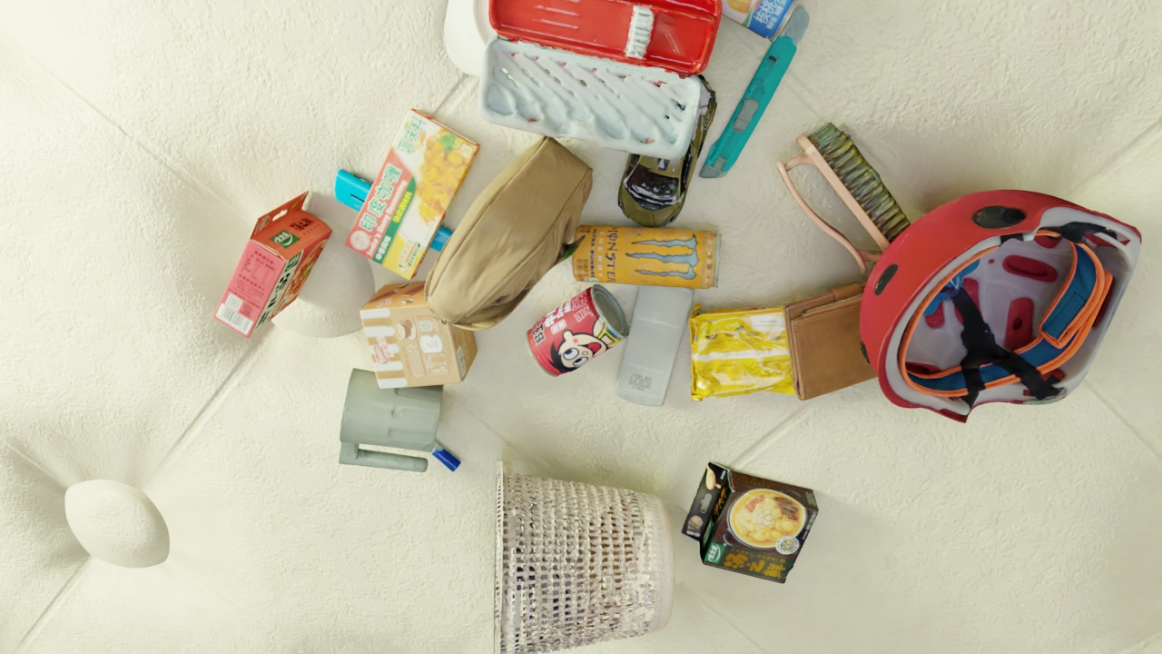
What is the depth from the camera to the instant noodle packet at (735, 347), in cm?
87.4
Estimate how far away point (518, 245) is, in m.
0.725
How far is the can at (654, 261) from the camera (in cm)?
83.6
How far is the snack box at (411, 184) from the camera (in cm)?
84.8
